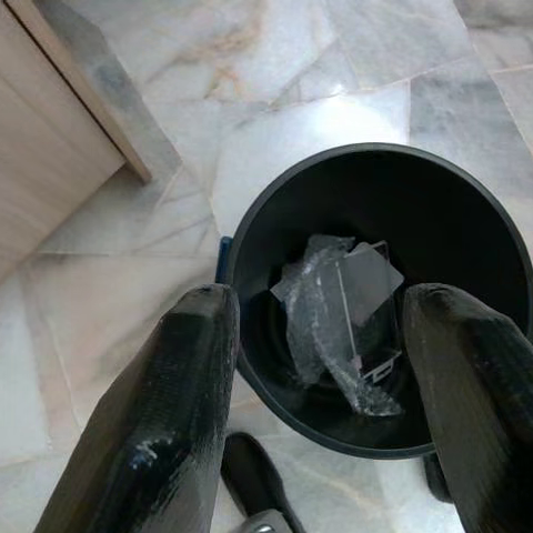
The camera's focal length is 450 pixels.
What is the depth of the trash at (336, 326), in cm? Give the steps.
Physical size ~ 18.2 cm
Edges: (336, 381), (337, 236)
Apparent size = sqrt((337 - 336)**2 + (381 - 236)**2) = 145 px
Depth = focal length * physical size / apparent size = 450 * 18.2 / 145 = 56.5 cm
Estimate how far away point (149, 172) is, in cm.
69.4
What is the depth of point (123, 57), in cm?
73.7
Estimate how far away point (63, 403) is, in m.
0.633
